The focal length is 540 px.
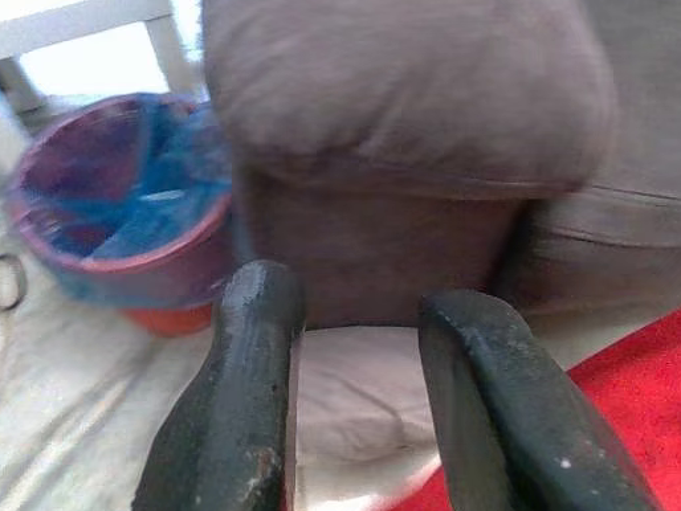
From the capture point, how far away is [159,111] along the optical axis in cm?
67.9

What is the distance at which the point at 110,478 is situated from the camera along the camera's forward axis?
26.46 inches

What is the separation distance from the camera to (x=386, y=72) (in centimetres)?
27.3

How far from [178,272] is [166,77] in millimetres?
358

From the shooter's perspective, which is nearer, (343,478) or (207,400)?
(207,400)

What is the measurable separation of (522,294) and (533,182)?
0.641ft

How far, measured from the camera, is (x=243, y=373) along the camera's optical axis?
6.5cm

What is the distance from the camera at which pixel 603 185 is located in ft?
1.351

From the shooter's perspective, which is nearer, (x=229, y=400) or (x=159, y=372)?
(x=229, y=400)

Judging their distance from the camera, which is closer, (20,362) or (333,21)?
(333,21)

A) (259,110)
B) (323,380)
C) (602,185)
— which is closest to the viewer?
(259,110)

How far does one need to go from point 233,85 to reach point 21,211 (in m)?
0.408

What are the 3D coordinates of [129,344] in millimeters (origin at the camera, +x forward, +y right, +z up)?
(772, -310, -131)

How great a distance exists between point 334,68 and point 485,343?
0.227m

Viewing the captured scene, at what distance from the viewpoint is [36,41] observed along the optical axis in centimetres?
65.9

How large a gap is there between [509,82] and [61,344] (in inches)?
28.70

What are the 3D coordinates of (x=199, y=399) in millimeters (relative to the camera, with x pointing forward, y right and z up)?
(62, -17, -17)

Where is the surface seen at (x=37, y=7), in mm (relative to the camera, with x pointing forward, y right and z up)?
(633, -361, 296)

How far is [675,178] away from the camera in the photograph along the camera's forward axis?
41.9 centimetres

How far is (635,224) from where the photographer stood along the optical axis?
42.9 centimetres

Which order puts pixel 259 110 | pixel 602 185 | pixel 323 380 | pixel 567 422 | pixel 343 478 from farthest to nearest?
pixel 343 478
pixel 323 380
pixel 602 185
pixel 259 110
pixel 567 422

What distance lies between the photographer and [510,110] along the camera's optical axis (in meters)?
0.291

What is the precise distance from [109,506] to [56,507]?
2.66 inches
